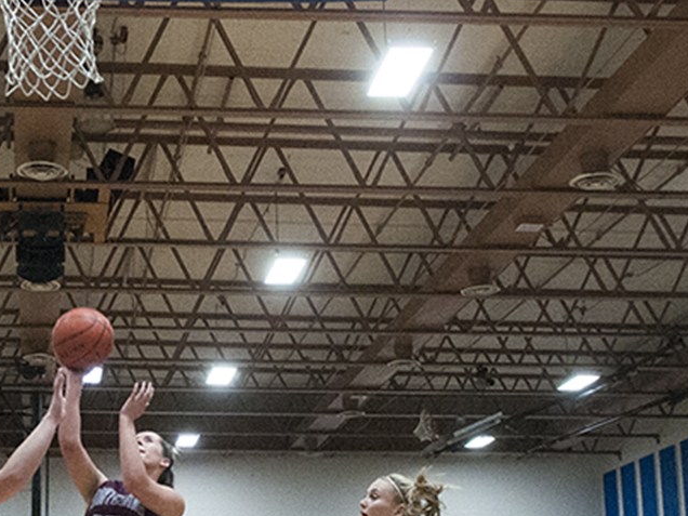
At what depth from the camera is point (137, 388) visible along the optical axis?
4.88 meters

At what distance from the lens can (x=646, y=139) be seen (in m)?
17.3

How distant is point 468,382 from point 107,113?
1442 centimetres

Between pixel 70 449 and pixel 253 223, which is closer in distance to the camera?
pixel 70 449

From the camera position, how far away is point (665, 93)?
48.2 feet

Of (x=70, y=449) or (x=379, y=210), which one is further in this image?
(x=379, y=210)

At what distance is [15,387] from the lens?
25645 millimetres

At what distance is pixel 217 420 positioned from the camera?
29367 mm

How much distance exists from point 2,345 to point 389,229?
8320 mm

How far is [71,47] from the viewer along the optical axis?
418 inches

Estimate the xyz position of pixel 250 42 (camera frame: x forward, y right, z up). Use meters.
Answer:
(15.22, -1.06, 2.34)

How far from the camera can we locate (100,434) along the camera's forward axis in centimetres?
3056

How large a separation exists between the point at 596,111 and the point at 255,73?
361 cm

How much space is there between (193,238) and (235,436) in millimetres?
11823

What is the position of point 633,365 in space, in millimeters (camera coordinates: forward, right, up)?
(24921, 4967, -1933)

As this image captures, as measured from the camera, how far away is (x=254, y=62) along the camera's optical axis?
51.7 ft

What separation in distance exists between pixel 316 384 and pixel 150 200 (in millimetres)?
8826

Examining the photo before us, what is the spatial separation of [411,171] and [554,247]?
2173mm

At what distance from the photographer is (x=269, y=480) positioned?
31.6 m

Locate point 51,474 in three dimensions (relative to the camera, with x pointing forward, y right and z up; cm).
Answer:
(2970, -656, -484)
